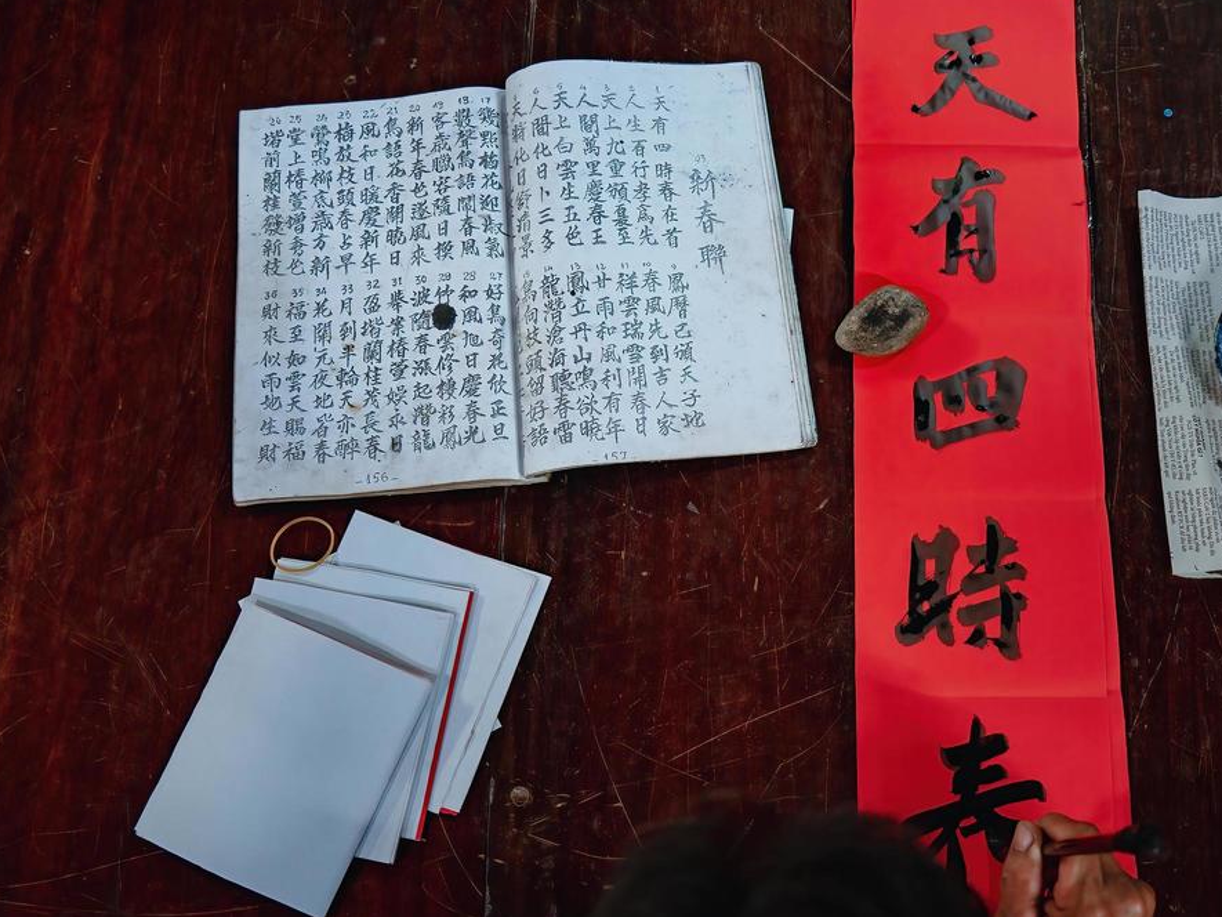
The vector from the calligraphy brush at (1113, 845) to the open book at (511, 281) has a length of 53 cm.
The calligraphy brush at (1113, 845) appears at a camera distance of 83 cm.
The depth at the red calligraphy scroll at (975, 427) is 98 cm.
The distance from the camera to the open book at (511, 281) is 99 cm.
From where the picture was taken, the spot at (1040, 490) is about 97 cm away.
